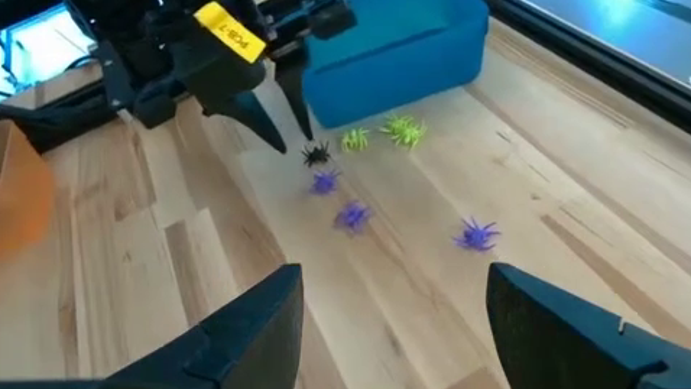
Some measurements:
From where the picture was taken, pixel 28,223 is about 45.3 centimeters away.
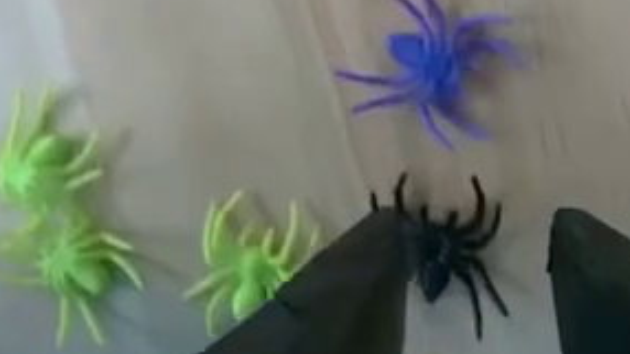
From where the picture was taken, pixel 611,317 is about 7.9 centimeters away.
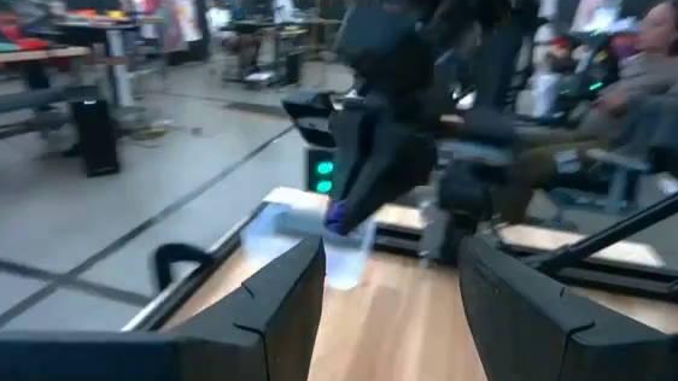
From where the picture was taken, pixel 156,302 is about 53.3 centimeters away.
